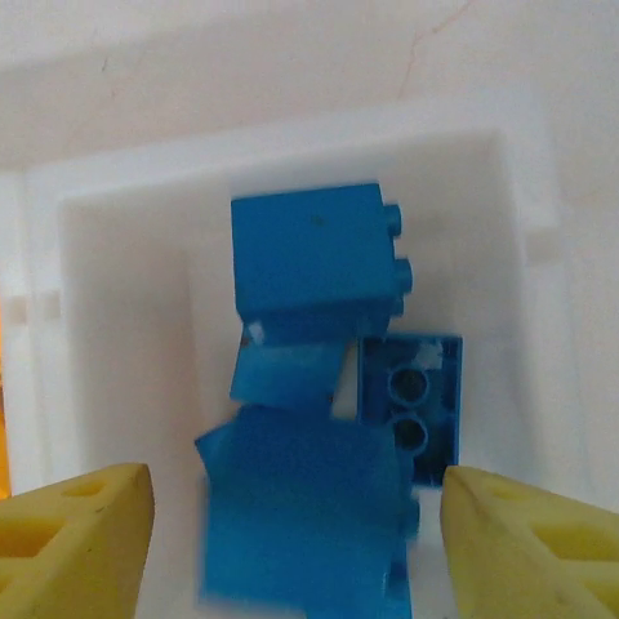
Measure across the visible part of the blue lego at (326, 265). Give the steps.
Actual size ≈ 4.0 cm
Opposite edges: (235, 275), (401, 257)
Apparent size = √((401 - 235)² + (275 - 257)²) = 167 px
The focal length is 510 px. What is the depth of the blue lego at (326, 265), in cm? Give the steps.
Distance from the camera = focal length × actual size / apparent size = 510 × 4.0 / 167 = 12.2 cm
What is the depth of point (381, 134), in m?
0.110
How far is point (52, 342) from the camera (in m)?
0.119
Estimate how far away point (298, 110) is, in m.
0.190
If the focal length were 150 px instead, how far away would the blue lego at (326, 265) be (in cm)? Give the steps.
Distance from the camera = focal length × actual size / apparent size = 150 × 4.0 / 167 = 3.6 cm
